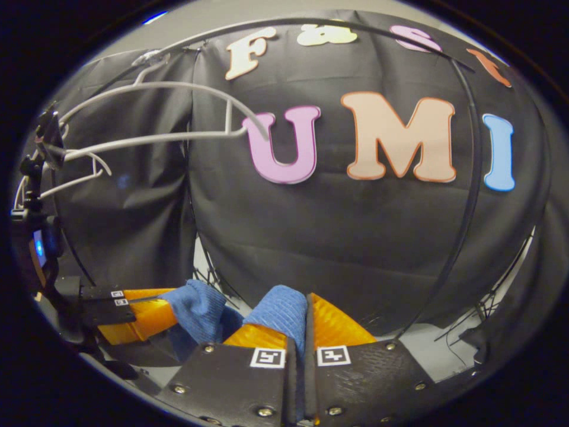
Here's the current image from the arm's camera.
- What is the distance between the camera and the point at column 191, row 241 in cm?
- ~86.3 cm
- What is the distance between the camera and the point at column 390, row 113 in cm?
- ~40.3 cm
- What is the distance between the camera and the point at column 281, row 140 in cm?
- ~61.0 cm
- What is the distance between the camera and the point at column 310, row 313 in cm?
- ~10.2 cm
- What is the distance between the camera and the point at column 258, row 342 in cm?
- ~7.4 cm
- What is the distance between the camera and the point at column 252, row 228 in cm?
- ~78.7 cm
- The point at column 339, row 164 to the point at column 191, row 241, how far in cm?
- ~78.6 cm
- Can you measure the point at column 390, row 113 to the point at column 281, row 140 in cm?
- ~37.4 cm
